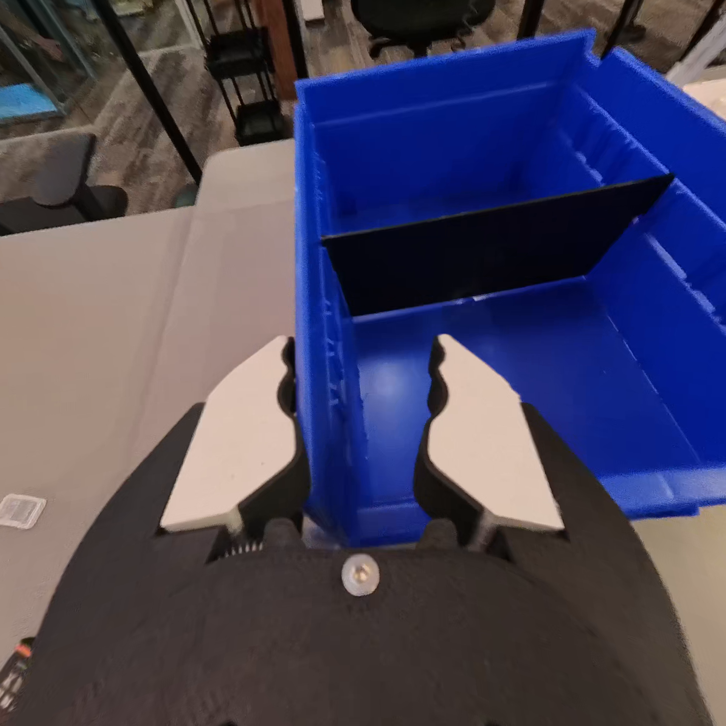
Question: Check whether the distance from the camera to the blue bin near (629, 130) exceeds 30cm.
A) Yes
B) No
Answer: B)

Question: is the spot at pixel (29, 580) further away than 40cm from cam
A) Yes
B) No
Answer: B)

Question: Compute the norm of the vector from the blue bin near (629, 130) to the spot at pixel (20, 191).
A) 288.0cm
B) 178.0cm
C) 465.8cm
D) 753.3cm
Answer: A)

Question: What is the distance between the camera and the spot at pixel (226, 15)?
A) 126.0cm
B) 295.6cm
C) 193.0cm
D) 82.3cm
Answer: B)

